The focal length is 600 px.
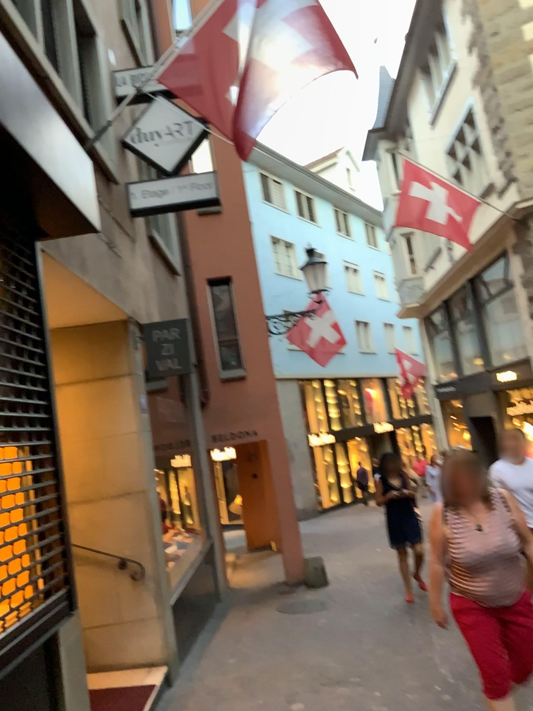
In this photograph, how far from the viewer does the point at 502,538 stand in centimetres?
297

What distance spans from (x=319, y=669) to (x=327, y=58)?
441 centimetres

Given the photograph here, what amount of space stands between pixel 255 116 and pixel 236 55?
824 mm

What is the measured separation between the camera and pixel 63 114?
9.84 feet

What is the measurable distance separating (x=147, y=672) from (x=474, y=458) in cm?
286

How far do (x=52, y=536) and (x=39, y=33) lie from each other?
300cm

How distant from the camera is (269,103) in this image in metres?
3.76

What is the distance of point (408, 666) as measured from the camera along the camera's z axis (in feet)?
14.3

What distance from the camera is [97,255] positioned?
4.34 meters

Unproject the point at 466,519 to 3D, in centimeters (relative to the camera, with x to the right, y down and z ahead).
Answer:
(105, 89, 309)

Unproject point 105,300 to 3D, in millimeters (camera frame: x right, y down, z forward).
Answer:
(-1204, -361, 4484)

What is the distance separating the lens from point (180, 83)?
174 inches

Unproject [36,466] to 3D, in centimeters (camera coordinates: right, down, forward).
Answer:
(-108, 56, 281)

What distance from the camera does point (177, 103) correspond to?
4.46 m

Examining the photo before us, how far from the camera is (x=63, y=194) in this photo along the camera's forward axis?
2775 millimetres

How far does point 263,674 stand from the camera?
15.2 feet
